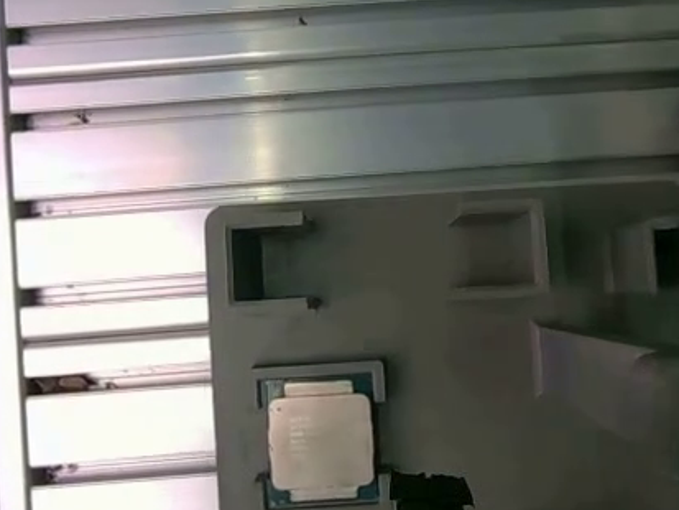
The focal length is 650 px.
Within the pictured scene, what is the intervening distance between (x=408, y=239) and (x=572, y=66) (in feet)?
0.37

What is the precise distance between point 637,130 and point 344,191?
138 millimetres

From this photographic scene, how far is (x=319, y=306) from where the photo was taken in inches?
11.33

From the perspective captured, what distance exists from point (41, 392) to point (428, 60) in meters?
0.23

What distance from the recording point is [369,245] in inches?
11.31

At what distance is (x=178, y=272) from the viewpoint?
11.71 inches

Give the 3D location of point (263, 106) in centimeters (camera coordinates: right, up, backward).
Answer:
(-3.4, 6.8, -30.0)

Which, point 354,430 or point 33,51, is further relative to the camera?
point 33,51

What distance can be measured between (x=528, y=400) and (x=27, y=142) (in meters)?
0.25

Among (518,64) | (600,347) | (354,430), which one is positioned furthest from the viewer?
(518,64)

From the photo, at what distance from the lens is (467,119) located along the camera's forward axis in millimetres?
294

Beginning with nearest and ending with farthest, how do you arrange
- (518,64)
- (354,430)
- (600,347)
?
1. (600,347)
2. (354,430)
3. (518,64)

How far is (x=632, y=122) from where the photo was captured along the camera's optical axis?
0.29 m

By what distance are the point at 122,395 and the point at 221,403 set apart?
4.6 centimetres

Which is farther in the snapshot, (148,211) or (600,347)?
(148,211)

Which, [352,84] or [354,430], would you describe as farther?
[352,84]

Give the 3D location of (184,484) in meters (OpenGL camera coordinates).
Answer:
(-0.068, -0.102, -0.294)

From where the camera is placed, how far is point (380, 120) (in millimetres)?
296

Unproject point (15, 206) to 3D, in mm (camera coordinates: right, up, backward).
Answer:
(-146, 22, -304)

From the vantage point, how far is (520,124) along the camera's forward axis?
0.29 metres

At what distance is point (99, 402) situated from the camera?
11.70 inches

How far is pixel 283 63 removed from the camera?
30.1 cm

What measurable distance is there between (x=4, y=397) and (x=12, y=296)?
1.76 inches
